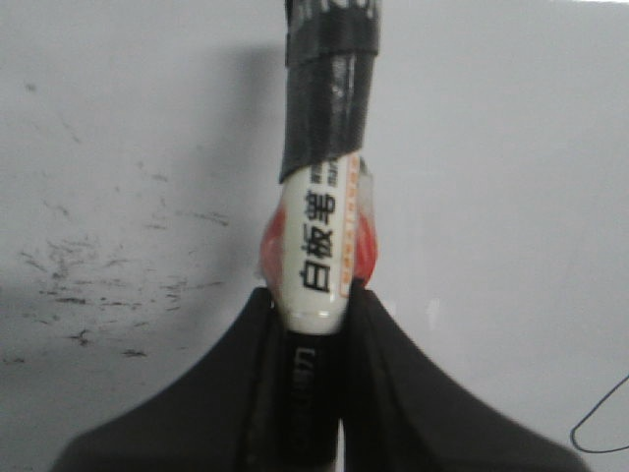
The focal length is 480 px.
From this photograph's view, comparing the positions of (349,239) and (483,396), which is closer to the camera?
(349,239)

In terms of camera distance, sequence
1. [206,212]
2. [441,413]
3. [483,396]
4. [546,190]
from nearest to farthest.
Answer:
[441,413]
[206,212]
[546,190]
[483,396]

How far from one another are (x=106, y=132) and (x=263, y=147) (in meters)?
0.047

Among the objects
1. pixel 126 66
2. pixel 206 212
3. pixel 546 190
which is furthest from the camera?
pixel 546 190

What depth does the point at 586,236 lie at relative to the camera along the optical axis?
0.197 meters

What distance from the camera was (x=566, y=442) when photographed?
0.252m

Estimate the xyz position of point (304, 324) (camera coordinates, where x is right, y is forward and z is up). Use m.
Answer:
(-0.002, 0.105, -0.024)

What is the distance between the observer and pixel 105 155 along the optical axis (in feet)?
0.489

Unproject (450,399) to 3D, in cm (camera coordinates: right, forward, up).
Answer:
(2.1, 7.4, -2.8)

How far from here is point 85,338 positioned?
174mm

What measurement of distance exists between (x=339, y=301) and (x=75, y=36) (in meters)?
0.103

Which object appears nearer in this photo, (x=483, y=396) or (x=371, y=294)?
(x=371, y=294)

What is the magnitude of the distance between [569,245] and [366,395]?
0.147 m

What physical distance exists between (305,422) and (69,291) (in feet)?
0.337

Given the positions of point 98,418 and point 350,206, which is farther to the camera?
point 98,418

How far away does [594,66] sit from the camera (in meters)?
0.166

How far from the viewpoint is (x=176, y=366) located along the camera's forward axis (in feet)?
0.609

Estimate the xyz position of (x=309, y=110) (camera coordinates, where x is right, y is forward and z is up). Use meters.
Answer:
(-0.001, 0.102, 0.022)

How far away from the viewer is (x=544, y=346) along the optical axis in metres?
0.219

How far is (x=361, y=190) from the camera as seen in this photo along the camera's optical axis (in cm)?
11.1

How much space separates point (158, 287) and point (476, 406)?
12.6 centimetres

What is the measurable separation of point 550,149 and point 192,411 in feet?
0.518

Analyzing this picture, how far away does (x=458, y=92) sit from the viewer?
0.160m
